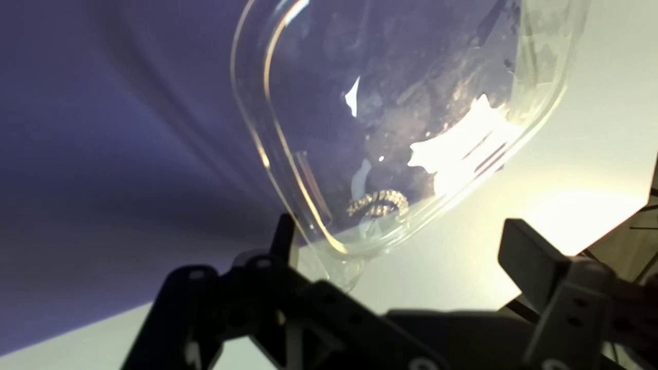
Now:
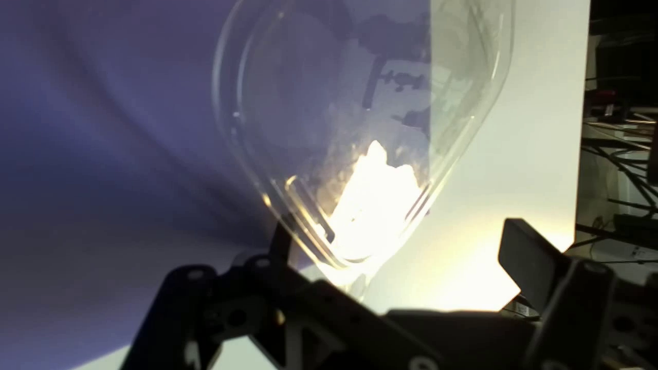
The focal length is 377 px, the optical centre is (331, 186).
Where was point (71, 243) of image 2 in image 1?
[210, 183]
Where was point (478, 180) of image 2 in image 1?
[554, 137]
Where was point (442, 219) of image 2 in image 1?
[514, 175]
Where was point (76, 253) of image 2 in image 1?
[214, 191]
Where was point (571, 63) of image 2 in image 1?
out of view
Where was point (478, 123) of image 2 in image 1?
[560, 80]
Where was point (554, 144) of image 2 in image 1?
[639, 101]
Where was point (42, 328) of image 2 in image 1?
[190, 249]
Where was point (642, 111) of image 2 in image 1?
out of view
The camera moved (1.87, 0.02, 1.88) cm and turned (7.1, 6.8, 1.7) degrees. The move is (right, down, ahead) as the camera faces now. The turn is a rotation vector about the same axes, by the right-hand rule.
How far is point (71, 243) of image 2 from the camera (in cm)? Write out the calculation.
Match in image 1: (210, 183)
Lens distortion: small
With the camera's turn undone = (210, 183) rotated by (-7.1, -6.8, -1.7) degrees = (158, 235)
Disparity in x = 158 - 71 = 87 px
Pixels from centre = 158 - 331 = -173 px
Depth = (focal length · move right - pixels from centre · move ahead) / disparity = (377 · 1.87 - (-173) · 1.88) / 87 = (704.99 - (-325.24)) / 87 = 1030.23 / 87 = 11.8 cm
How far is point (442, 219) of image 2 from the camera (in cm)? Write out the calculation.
Match in image 1: (514, 175)
Lens distortion: small
With the camera's turn undone = (514, 175) rotated by (-7.1, -6.8, -1.7) degrees = (462, 217)
Disparity in x = 462 - 442 = 20 px
Pixels from centre = 462 - 331 = 131 px
Depth = (focal length · move right - pixels from centre · move ahead) / disparity = (377 · 1.87 - 131 · 1.88) / 20 = (704.99 - 246.28) / 20 = 458.71 / 20 = 22.9 cm
